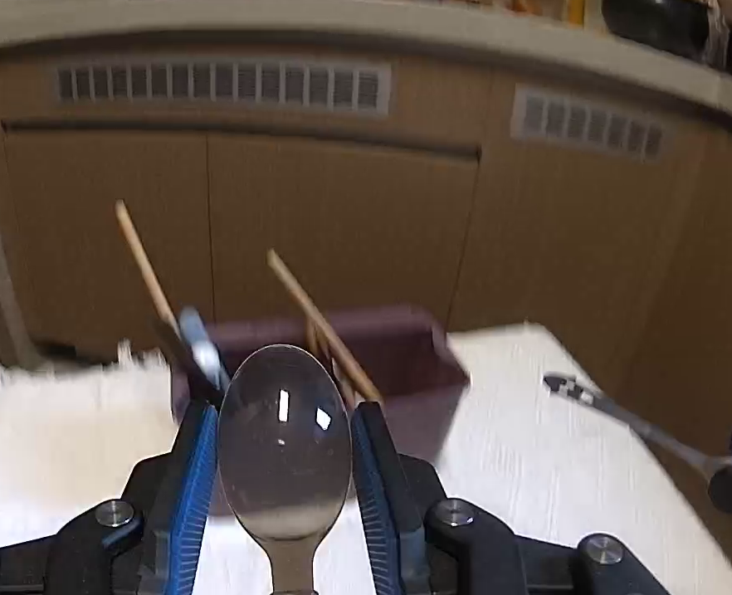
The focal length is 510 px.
1. From where this photo was taken, how far away is point (298, 153)? Give it in inches. Roughly is fine. Leave out the unit.
31
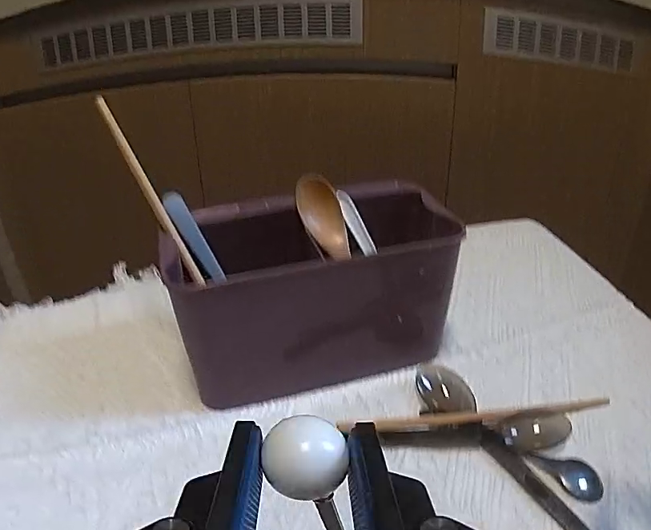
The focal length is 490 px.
2. From where this photo was taken, how far away is point (239, 369)? Give it in inches. Roughly is fine. Leave out the unit.
12
